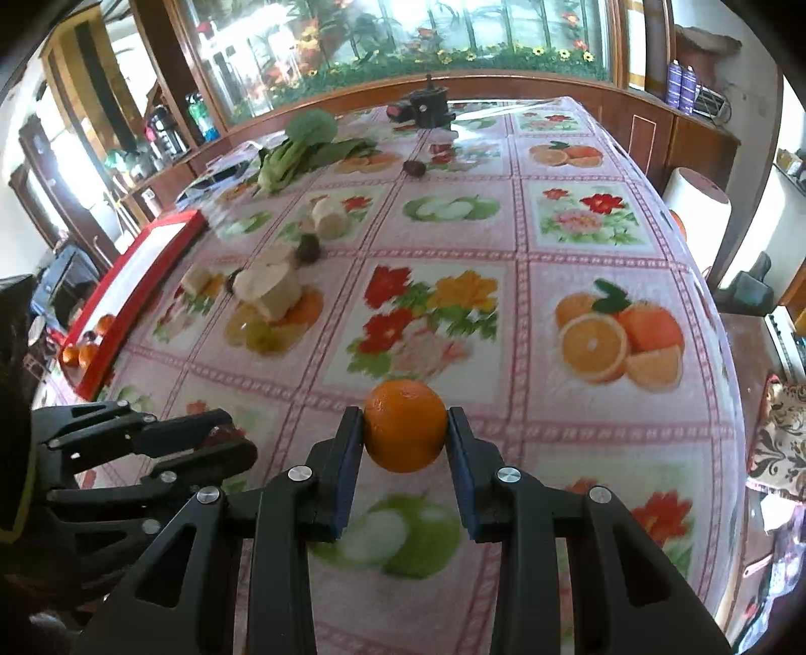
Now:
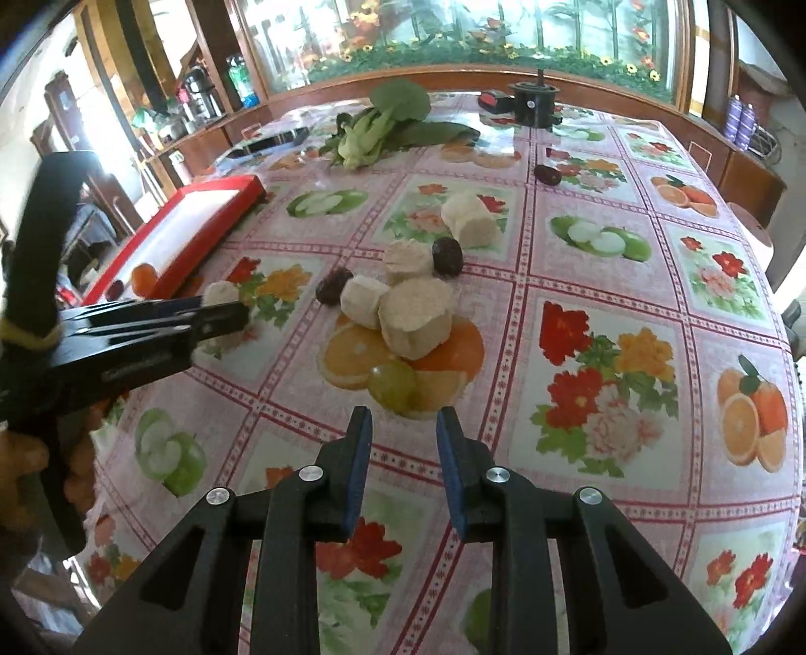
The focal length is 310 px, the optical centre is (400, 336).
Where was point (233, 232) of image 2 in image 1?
[185, 256]
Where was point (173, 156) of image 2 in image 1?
[144, 194]
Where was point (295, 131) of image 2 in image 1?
[240, 165]
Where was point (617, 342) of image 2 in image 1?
[434, 286]
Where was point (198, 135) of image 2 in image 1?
[166, 171]
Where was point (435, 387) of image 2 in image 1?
[284, 336]
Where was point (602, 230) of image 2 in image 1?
[452, 202]
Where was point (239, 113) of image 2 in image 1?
[202, 147]
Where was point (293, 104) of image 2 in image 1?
[250, 134]
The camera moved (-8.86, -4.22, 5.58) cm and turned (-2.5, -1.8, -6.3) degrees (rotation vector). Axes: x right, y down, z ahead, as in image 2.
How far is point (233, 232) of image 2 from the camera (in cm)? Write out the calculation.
Match in image 1: (185, 256)
Lens distortion: too large to triangulate
Depth ≈ 27.2 cm
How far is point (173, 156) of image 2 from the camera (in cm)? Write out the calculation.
Match in image 1: (144, 194)
Lens distortion: too large to triangulate
Depth ≈ 98.1 cm
